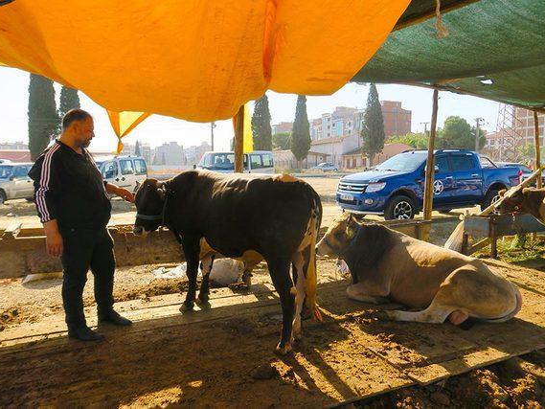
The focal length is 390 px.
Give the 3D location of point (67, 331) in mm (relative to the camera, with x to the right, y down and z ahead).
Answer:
(-1951, 1212, 3690)

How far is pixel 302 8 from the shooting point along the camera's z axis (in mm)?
2307

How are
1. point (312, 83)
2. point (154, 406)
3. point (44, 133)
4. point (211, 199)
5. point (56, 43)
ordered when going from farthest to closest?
point (44, 133) > point (211, 199) > point (312, 83) > point (154, 406) > point (56, 43)

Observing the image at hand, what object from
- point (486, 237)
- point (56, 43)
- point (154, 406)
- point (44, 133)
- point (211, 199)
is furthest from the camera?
point (44, 133)

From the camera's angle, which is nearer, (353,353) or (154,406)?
(154,406)

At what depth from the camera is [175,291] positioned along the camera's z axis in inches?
201

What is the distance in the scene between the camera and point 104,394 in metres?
2.71

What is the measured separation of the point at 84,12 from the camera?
203 centimetres

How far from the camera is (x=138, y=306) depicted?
14.5 ft

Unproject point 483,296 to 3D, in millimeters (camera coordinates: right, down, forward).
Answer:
(2100, 917, 3987)

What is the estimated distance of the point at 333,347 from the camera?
11.6ft

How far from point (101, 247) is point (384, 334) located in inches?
112

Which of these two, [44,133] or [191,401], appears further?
[44,133]

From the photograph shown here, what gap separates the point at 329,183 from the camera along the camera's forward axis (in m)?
31.5

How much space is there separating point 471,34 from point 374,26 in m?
2.40

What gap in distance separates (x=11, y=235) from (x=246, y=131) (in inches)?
119

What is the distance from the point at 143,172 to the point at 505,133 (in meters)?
48.5

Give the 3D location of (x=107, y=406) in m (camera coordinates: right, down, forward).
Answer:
(-1.09, 1.34, 2.58)

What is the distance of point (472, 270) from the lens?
13.4 ft

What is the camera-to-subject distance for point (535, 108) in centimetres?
891

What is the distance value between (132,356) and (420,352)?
2.45m

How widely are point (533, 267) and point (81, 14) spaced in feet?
24.0

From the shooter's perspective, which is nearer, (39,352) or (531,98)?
(39,352)
